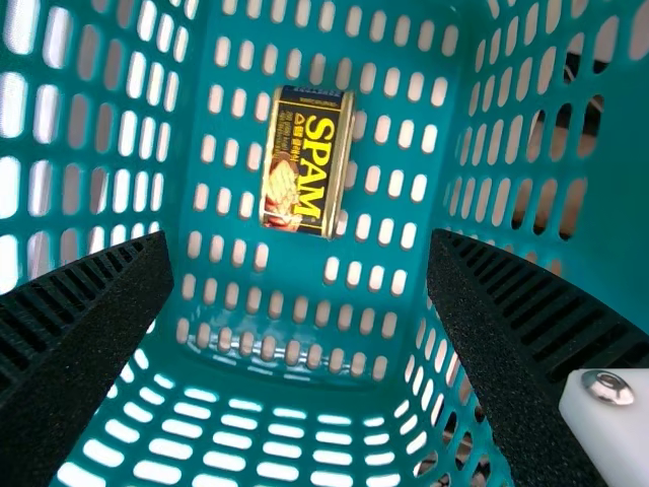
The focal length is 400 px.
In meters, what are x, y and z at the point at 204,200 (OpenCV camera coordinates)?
(-0.095, -0.029, 0.311)

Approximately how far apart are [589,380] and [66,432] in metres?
0.102

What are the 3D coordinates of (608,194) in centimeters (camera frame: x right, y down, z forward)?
(10.1, -1.5, 13.9)

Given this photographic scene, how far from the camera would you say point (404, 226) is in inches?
12.18

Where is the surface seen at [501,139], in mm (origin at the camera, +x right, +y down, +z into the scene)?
(102, -57, 228)

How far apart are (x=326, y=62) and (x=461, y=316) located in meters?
0.246

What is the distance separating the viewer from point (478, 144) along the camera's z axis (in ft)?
0.841

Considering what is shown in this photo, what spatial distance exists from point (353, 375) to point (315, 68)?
24.5 centimetres

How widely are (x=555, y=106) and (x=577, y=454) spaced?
167 millimetres

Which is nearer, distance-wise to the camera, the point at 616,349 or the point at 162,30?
the point at 616,349

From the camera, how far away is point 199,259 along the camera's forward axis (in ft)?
1.041

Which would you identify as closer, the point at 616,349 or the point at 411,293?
the point at 616,349

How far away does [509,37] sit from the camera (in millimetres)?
236

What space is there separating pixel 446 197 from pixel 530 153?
9.2cm

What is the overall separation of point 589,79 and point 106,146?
0.241m

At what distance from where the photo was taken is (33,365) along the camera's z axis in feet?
0.242

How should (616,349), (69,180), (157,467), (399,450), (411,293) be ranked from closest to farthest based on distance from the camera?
(616,349)
(69,180)
(157,467)
(399,450)
(411,293)

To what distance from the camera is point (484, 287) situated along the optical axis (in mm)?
98

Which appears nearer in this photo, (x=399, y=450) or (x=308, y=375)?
(x=399, y=450)

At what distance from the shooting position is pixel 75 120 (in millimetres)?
199

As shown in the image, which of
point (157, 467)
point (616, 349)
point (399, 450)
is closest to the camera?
point (616, 349)

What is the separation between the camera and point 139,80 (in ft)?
0.788

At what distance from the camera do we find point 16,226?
0.177 meters
